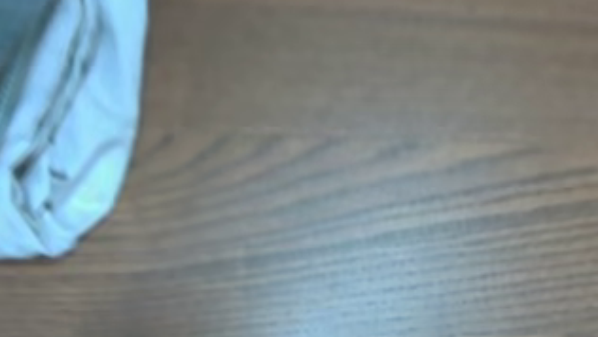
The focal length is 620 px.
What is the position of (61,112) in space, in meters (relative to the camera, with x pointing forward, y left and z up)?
(0.323, 0.118, 0.027)

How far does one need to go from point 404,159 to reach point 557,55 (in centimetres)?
13.7

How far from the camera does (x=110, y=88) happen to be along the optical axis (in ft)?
1.114

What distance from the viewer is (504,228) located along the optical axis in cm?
36.5

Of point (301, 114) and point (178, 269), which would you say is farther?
point (301, 114)

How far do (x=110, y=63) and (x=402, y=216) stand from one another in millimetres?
181

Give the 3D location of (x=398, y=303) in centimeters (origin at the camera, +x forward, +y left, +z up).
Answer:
(34.3, -5.7, -7.8)

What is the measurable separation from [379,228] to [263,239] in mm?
67

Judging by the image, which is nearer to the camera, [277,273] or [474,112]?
[277,273]

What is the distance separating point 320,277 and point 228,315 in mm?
55

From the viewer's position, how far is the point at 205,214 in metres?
0.351

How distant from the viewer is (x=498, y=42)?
0.409 m

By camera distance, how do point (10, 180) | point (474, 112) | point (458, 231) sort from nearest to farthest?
1. point (10, 180)
2. point (458, 231)
3. point (474, 112)

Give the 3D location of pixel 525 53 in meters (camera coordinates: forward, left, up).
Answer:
(0.408, -0.152, 0.076)

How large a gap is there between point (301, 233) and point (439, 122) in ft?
0.374

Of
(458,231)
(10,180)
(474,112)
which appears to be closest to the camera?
(10,180)

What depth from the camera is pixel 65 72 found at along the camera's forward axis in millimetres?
324

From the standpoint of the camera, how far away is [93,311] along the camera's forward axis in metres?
0.328

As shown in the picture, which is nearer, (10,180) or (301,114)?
(10,180)

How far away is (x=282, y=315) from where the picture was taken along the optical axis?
13.20 inches

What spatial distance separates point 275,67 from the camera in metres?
0.386

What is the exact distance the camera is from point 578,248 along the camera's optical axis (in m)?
0.365

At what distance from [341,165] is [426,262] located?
76mm
